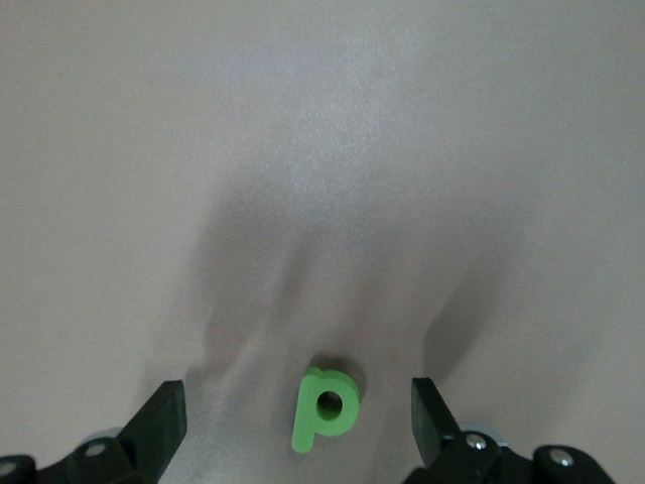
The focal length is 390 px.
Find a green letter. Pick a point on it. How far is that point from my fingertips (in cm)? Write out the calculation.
Where the fingertips would meet: pixel (299, 385), depth ≈ 16.4 cm
Green letter: pixel (314, 418), depth ≈ 15.1 cm
Ahead = object depth - fingertip depth = 15.1 - 16.4 = -1.3 cm
Right of the fingertips ≈ 0.7 cm
Down from the fingertips ≈ 0.8 cm
Distance = sqrt(ahead^2 + right^2 + down^2) = sqrt((-1.3)^2 + 0.7^2 + 0.8^2) = 1.7 cm
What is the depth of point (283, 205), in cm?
15.4
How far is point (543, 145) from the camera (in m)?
0.150
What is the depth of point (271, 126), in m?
0.153
